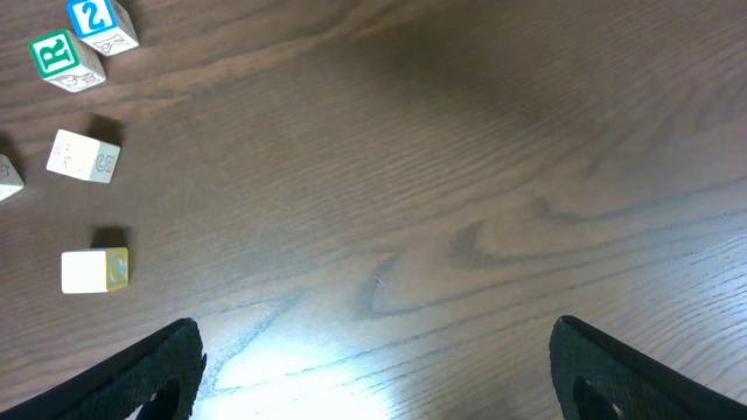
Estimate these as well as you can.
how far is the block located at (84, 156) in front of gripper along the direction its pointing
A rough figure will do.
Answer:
Along the tool axis, the block located at (84, 156) sits beyond the tool tip by 19 cm.
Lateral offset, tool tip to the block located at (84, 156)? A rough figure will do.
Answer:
Laterally, the block located at (84, 156) lies away from the gripper tips by 21 cm left.
